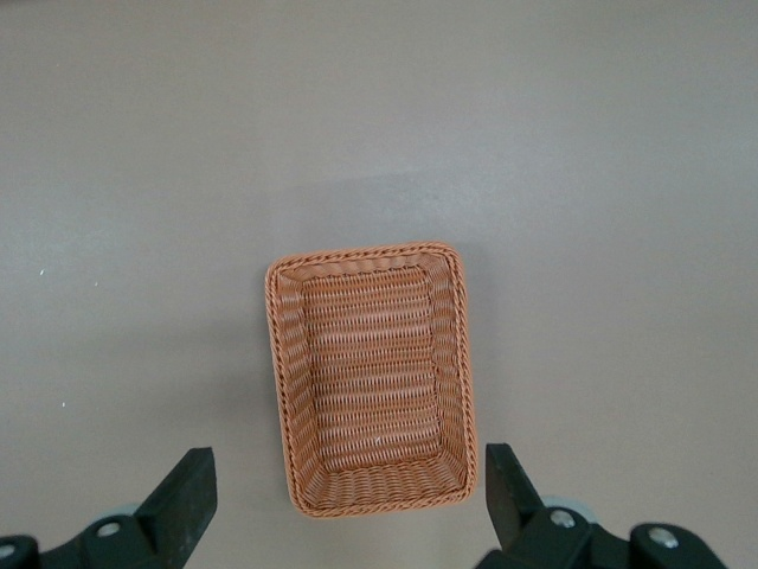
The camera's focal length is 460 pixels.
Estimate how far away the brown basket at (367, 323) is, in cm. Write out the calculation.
True size ≈ 32.7 cm
Edge pixels: (361, 249), (387, 510)
Size in the image = √((387 - 361)² + (510 - 249)²) = 262 px
Distance from the camera = focal length · true size / size in the image = 460 · 32.7 / 262 = 57.4 cm
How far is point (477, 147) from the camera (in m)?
0.607
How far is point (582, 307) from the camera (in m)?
0.626
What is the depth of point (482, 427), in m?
0.636
